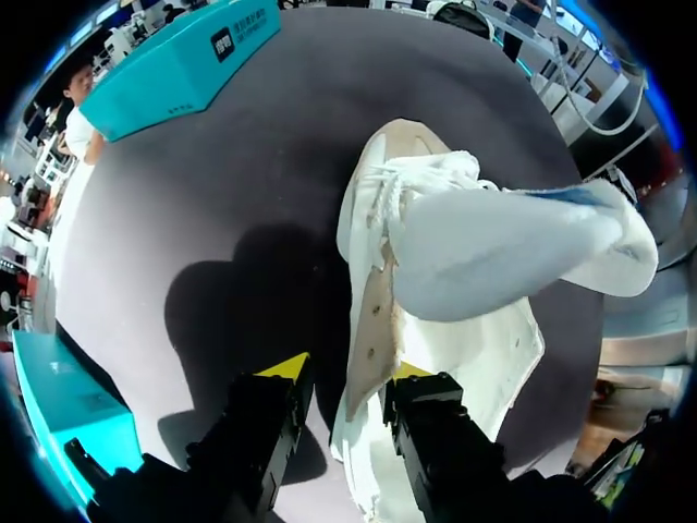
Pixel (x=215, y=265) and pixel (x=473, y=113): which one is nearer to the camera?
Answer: pixel (x=215, y=265)
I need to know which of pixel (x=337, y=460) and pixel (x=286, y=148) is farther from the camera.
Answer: pixel (x=286, y=148)
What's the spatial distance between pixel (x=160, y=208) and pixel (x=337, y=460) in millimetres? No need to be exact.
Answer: 314
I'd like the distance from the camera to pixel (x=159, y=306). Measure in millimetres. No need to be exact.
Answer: 171
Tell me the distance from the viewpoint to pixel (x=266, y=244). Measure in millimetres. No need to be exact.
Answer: 187
